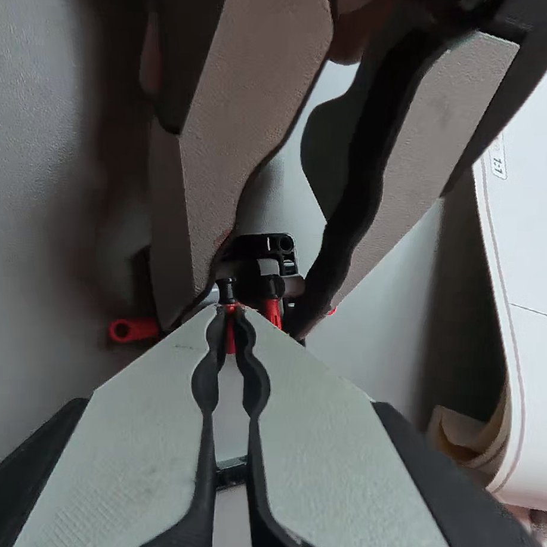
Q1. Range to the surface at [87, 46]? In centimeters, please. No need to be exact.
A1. 16 centimeters

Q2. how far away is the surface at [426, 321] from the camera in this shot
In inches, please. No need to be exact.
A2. 9 inches

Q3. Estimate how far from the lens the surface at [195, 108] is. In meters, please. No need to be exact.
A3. 0.11 meters

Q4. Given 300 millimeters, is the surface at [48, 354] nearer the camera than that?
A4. yes

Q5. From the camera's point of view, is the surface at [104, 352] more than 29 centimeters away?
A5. no

